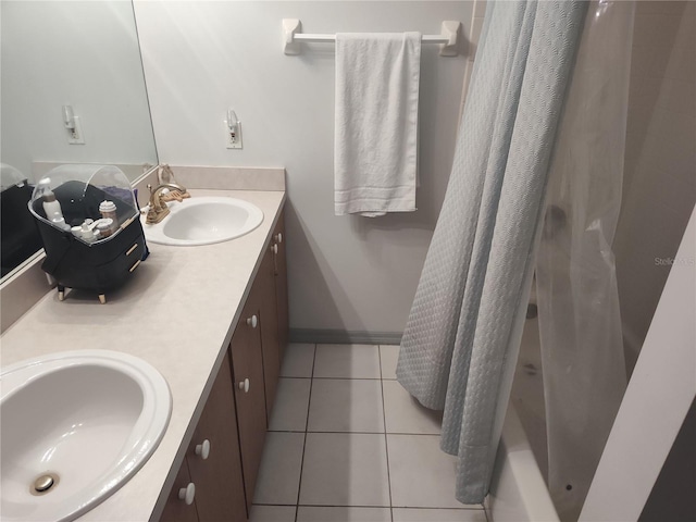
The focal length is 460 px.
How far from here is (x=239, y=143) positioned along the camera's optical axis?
1.85 m

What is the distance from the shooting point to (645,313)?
1.44 metres

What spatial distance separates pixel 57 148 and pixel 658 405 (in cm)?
156

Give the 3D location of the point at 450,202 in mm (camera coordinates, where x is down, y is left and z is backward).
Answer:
(-185, -327, -1474)

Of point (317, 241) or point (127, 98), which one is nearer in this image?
point (127, 98)

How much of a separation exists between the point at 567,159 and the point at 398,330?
4.42 ft

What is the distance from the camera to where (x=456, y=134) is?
1.83 meters

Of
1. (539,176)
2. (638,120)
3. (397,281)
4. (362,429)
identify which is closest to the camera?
(539,176)

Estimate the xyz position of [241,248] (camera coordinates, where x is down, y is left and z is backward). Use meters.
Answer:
(-0.04, 0.33, -1.44)

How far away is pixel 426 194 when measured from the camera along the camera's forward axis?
6.37 feet

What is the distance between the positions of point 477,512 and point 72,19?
207 cm

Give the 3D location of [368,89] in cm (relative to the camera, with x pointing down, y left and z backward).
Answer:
(-62, -7, -168)

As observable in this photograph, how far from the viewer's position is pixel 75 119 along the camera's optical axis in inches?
57.7

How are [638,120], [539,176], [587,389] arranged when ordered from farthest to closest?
[638,120] → [587,389] → [539,176]

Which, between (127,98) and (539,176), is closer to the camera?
(539,176)

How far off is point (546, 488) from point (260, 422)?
883 millimetres

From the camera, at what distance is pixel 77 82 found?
1488 millimetres

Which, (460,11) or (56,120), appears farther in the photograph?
(460,11)

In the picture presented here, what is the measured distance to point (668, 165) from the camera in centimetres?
146

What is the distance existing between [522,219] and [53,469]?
106cm

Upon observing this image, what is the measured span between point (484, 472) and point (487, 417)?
0.20m

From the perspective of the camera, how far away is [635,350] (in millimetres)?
1413

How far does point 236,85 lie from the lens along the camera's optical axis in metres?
1.76
